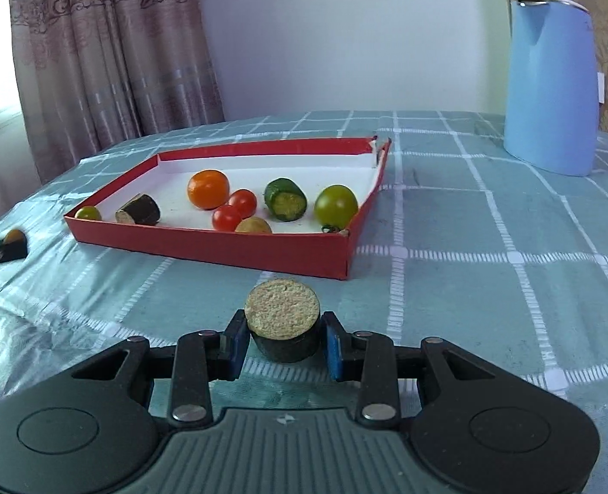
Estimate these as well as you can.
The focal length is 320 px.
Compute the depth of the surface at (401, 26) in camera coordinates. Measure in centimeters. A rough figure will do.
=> It's 84 centimeters away.
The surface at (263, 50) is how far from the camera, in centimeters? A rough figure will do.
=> Around 112 centimeters.
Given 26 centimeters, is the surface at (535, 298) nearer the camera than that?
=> Yep
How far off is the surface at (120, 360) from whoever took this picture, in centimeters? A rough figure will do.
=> Around 7 centimeters.
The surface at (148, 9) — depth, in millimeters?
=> Looks like 937 millimeters.
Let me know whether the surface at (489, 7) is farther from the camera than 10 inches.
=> Yep
